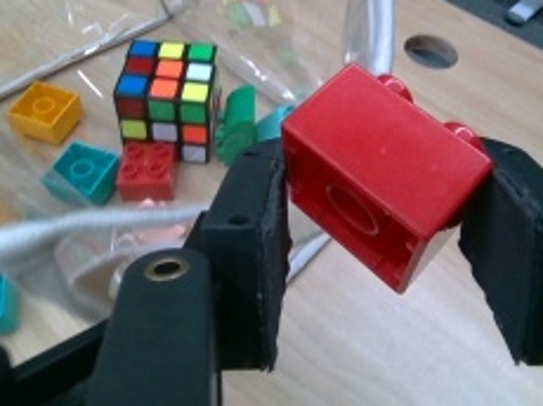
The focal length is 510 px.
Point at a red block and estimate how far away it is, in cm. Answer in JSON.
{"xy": [386, 173], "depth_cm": 8.7}
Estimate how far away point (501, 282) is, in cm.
8.3
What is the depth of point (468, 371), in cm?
27.6
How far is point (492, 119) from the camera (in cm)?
41.3
